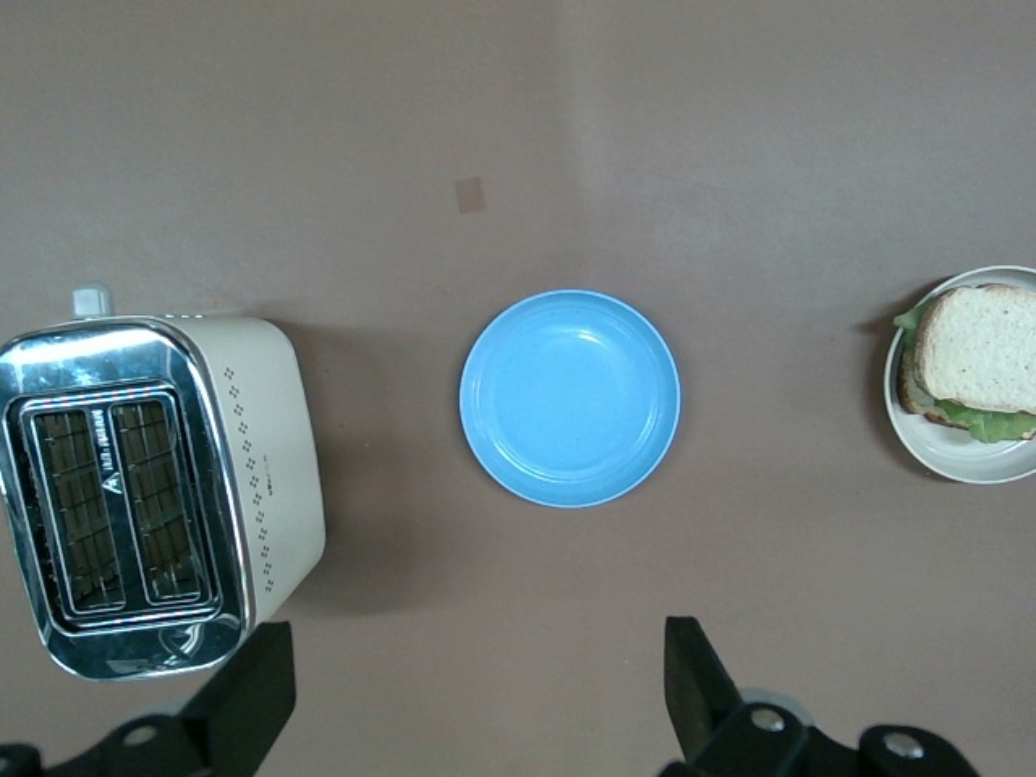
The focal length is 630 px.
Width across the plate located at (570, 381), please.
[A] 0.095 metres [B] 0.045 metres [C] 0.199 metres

[C] 0.199 metres

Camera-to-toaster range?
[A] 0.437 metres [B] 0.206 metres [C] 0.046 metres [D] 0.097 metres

[A] 0.437 metres

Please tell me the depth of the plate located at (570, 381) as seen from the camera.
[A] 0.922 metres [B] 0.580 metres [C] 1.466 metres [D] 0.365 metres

[B] 0.580 metres

